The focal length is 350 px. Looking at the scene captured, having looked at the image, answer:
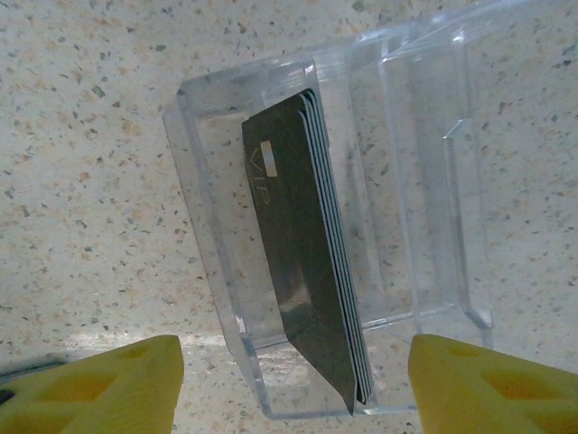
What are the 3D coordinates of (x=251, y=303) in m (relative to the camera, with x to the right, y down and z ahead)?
(-0.017, 0.035, 0.151)

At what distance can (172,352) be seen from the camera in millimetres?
86

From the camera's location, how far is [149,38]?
0.128 metres

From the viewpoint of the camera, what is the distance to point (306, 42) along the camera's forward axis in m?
0.130

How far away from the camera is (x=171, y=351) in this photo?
86mm

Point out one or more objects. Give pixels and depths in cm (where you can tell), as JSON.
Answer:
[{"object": "clear box", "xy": [424, 181]}, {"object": "cards", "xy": [302, 244], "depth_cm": 10.2}]

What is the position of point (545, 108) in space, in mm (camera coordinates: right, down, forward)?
(101, -44, 138)

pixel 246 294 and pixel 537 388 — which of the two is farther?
pixel 246 294

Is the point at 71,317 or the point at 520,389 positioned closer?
the point at 520,389

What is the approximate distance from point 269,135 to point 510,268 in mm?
120

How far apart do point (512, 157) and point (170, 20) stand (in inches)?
5.59

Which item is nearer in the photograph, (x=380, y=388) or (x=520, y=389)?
(x=520, y=389)

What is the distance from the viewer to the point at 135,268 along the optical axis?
0.480 ft

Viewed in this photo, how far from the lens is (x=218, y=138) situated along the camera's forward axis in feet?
0.447

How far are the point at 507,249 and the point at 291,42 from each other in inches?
4.81

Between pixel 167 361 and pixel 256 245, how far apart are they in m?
0.068

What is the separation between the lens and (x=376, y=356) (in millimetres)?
159

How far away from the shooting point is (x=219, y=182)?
0.140m
